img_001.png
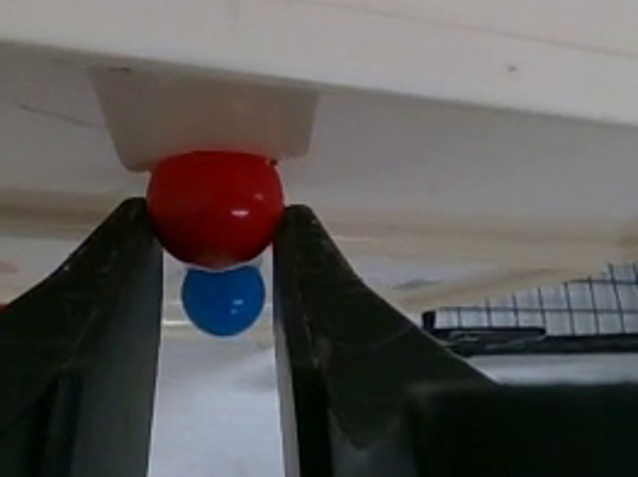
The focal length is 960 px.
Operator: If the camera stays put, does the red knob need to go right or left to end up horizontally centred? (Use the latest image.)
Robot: right
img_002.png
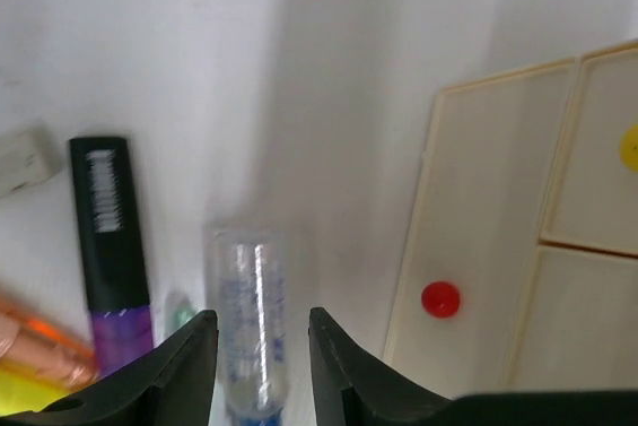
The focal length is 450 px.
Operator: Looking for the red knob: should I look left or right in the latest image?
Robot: right
